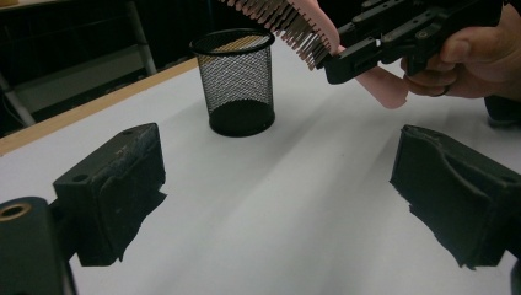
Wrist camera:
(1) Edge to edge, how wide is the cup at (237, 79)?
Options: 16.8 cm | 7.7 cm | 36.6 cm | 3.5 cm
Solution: 7.7 cm
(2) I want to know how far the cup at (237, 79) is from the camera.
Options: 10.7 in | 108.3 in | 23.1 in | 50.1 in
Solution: 10.7 in
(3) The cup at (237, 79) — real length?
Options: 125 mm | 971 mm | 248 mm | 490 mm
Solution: 125 mm
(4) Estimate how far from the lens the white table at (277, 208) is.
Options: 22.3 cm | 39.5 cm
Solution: 22.3 cm
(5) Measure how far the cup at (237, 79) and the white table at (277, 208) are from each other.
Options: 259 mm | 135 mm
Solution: 135 mm
